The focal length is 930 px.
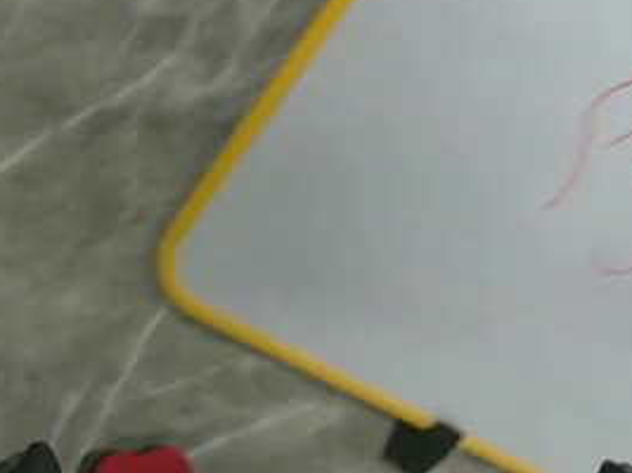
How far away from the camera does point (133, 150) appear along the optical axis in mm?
364

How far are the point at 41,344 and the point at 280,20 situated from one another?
0.529 ft

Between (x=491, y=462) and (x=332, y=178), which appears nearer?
(x=332, y=178)

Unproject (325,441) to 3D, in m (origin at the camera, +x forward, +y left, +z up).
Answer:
(0.394, -0.004, -0.089)

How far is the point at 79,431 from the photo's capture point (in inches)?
13.72

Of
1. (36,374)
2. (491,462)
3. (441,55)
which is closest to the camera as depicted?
(441,55)

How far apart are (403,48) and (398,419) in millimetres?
175

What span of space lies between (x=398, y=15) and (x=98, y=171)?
5.14 inches

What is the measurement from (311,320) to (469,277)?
0.062 metres

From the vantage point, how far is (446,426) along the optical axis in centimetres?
38.2

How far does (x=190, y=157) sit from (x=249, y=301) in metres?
0.066

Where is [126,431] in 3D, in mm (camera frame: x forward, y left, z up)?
(356, 73, -76)

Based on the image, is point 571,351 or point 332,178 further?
point 571,351

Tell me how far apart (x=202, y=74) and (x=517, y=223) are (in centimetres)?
13.6

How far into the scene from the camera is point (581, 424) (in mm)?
396

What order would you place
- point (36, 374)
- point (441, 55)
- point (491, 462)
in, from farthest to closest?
point (491, 462)
point (36, 374)
point (441, 55)

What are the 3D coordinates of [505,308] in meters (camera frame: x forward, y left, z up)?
(0.359, -0.074, -0.029)

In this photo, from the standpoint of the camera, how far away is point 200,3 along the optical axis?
0.378 metres

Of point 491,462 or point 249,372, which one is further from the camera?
point 491,462

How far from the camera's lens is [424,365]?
36.9 cm

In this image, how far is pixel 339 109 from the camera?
1.017 ft

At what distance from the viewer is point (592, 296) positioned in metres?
0.361

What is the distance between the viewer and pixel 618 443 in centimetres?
40.4
